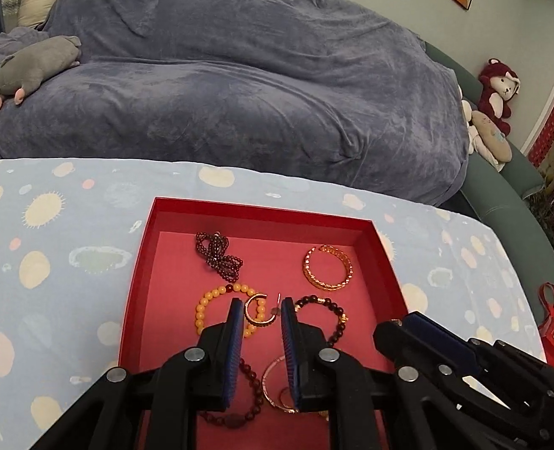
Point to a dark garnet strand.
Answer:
(218,250)

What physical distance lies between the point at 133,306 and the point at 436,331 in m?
0.20

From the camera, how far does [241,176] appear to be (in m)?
0.36

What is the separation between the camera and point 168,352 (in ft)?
0.59

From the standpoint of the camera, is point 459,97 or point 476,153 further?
point 476,153

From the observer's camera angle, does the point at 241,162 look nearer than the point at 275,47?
Yes

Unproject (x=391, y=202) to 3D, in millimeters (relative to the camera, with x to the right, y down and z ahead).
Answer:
(202, -42, 429)

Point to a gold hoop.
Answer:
(257, 309)

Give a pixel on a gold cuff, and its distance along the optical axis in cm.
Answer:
[328,266], 28.8 cm

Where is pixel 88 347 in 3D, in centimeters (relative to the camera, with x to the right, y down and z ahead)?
(-15.8, 10.2, 15.9)

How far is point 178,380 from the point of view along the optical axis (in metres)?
0.06

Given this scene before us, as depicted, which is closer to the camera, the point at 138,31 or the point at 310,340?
the point at 310,340

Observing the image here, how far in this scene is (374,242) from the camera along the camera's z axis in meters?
0.28

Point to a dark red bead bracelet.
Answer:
(243, 407)

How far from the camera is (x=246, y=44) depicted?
874mm

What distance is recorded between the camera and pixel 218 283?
0.24 m

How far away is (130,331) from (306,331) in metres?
0.14

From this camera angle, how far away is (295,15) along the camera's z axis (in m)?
0.88

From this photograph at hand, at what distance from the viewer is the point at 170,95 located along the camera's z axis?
25.28 inches

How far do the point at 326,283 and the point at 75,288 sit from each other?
256 millimetres

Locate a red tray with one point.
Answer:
(261, 212)

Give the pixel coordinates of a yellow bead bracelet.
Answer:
(214, 301)

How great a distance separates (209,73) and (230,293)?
31.71 inches
